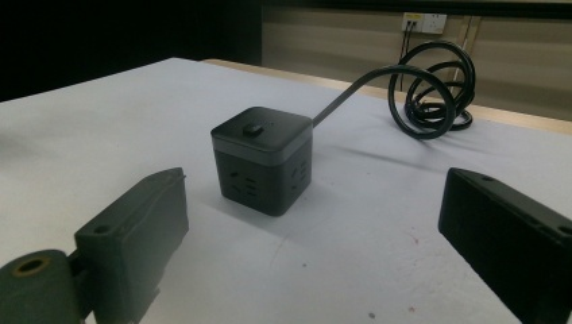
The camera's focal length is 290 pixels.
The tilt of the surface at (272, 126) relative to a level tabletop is 1 deg.
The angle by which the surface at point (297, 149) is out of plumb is 2 deg.
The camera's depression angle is 33 deg.
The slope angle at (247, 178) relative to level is 90 deg.
